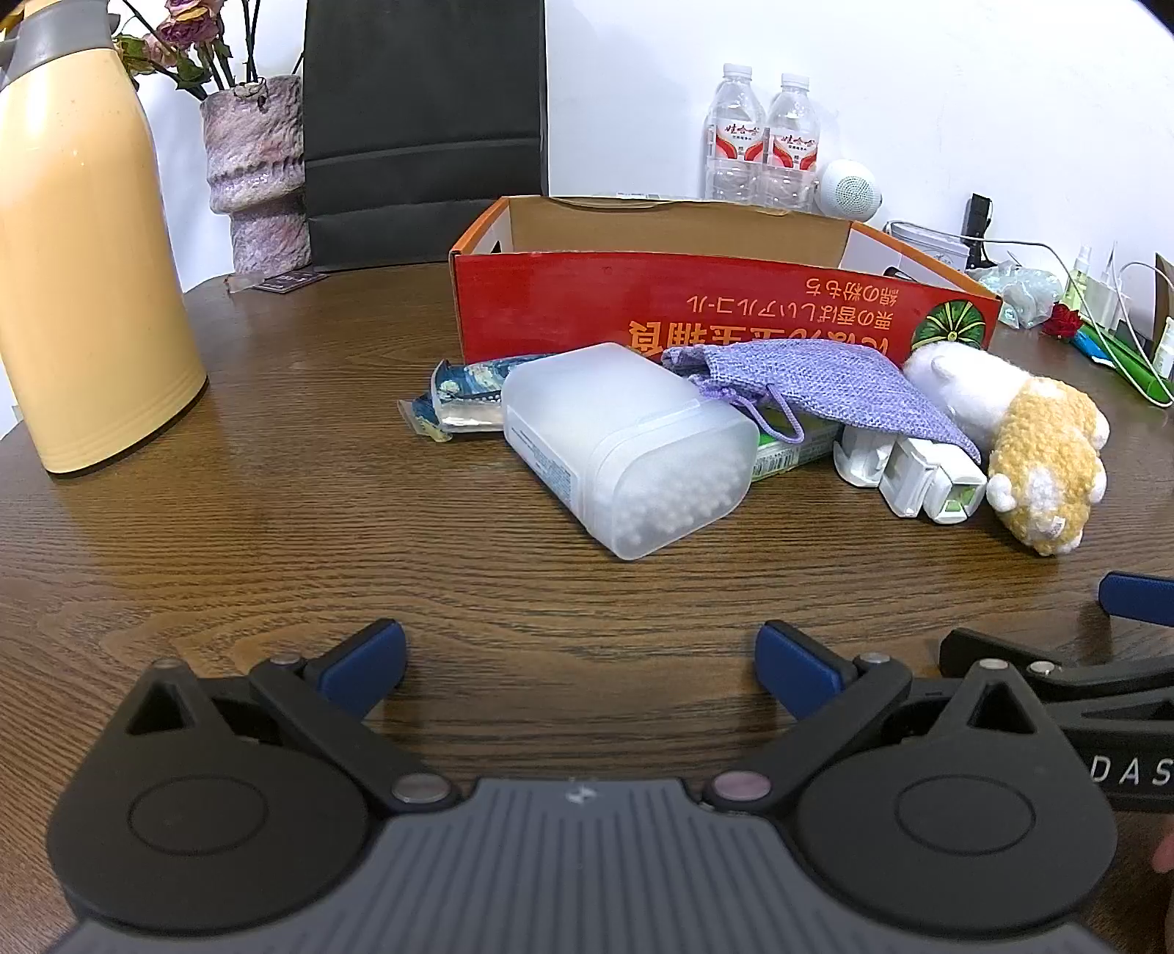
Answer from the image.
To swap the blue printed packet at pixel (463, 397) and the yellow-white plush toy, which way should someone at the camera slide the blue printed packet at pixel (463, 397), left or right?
right
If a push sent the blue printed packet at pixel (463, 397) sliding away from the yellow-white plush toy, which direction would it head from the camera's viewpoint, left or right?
left
